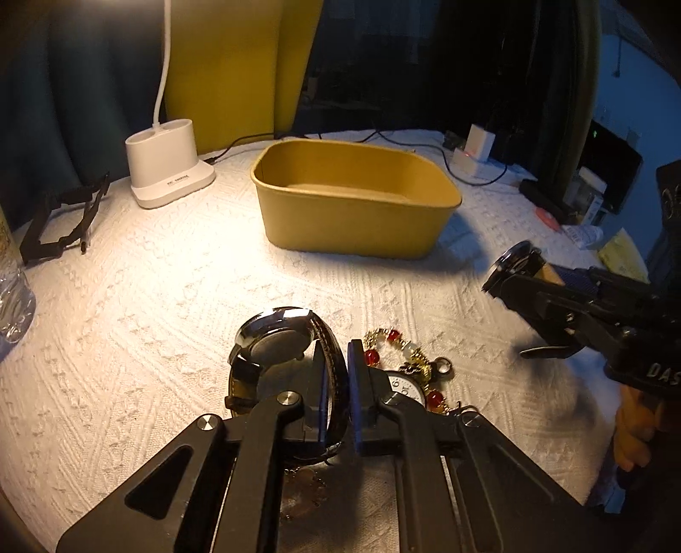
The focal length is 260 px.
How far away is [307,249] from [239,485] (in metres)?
0.173

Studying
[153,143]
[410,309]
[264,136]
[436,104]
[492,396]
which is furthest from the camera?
[436,104]

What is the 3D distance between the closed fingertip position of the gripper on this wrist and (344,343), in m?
0.022

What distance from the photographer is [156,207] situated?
227 mm

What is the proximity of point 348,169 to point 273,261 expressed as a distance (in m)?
0.133

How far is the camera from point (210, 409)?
0.111 metres

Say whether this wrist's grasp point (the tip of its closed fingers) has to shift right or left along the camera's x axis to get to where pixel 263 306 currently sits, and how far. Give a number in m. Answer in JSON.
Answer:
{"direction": "left", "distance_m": 0.047}

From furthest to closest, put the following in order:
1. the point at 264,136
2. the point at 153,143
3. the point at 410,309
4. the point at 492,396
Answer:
1. the point at 264,136
2. the point at 153,143
3. the point at 410,309
4. the point at 492,396

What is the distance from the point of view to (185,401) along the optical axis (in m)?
0.111

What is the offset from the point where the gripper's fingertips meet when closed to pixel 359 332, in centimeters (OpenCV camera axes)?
(1.4, -0.1, 2.7)

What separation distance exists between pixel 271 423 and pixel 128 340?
13.0 cm

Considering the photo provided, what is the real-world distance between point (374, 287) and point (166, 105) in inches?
14.94

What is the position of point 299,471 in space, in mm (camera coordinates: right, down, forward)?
(-18, 90, 97)

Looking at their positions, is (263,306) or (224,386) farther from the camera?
(263,306)

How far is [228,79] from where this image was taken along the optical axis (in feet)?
0.864

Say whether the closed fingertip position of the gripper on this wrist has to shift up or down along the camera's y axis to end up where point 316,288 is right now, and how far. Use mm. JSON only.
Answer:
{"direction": "up", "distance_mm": 28}

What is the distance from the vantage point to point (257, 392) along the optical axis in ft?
0.381

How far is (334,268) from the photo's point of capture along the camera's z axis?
194 mm

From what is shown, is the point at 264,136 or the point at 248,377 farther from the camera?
the point at 264,136

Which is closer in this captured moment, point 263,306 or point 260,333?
point 260,333

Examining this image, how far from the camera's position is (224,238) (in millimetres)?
203

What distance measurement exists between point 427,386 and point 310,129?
17.60 inches

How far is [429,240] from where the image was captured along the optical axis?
7.66 inches

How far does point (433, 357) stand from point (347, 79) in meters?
0.468

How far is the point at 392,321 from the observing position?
166mm

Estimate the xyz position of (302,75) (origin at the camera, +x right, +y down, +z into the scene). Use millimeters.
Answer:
(-55, -319, 320)

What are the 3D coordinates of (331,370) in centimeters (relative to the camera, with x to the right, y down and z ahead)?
(-0.2, 3.6, 9.9)
